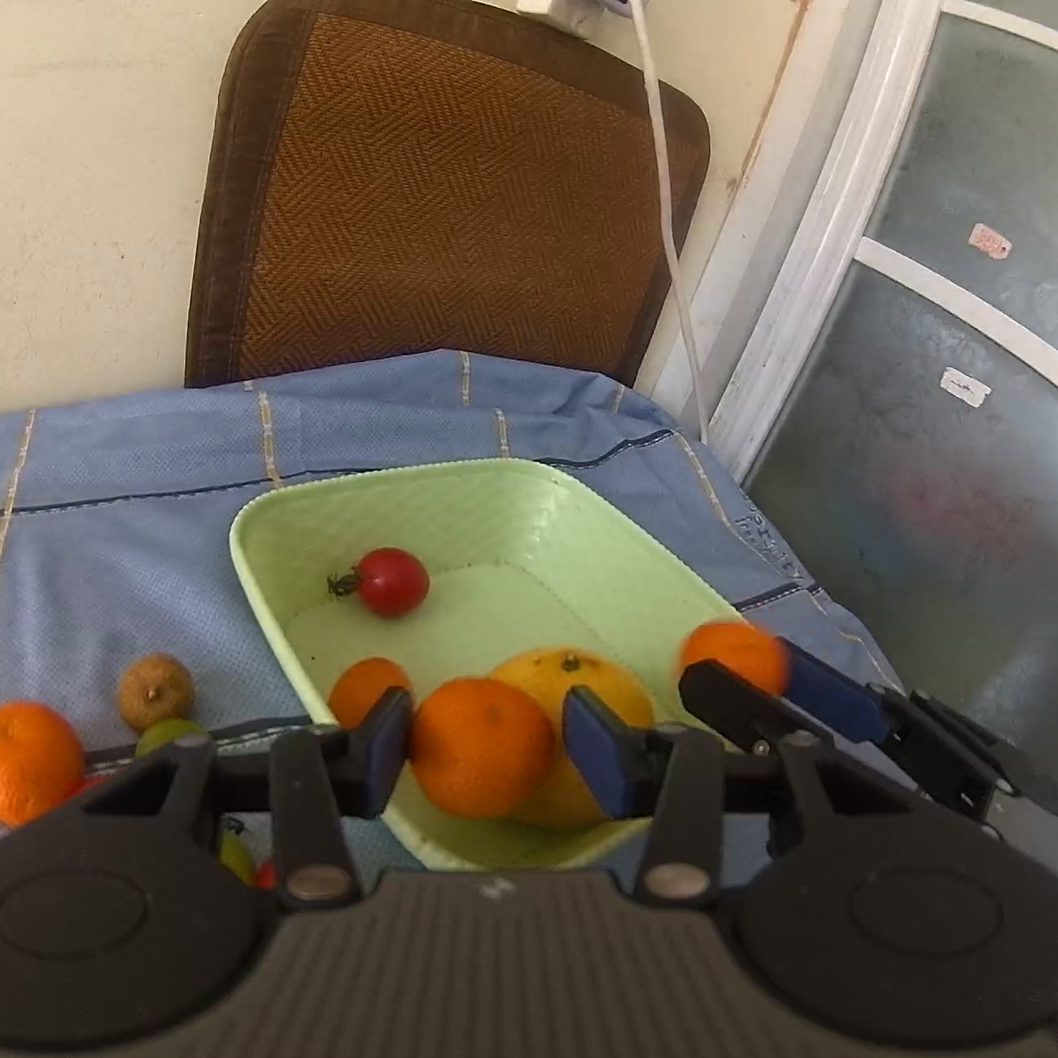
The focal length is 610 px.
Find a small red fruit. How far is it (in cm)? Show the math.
Pixel: (389, 578)
Edges: (363, 557), (401, 615)
Size in the image = sqrt((401 - 363)^2 + (615 - 557)^2) = 69 px
Physical size ≈ 2.9 cm
Depth = focal length * physical size / size in the image = 610 * 2.9 / 69 = 25.6 cm
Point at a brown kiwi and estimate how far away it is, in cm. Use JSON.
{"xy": [154, 692], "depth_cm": 16.9}
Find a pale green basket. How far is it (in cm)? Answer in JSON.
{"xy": [529, 560], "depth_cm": 30.5}
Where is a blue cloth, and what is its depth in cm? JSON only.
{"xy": [9, 556], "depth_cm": 21.5}
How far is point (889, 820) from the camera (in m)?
0.061
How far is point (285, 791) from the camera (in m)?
0.079
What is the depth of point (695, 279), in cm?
50.4
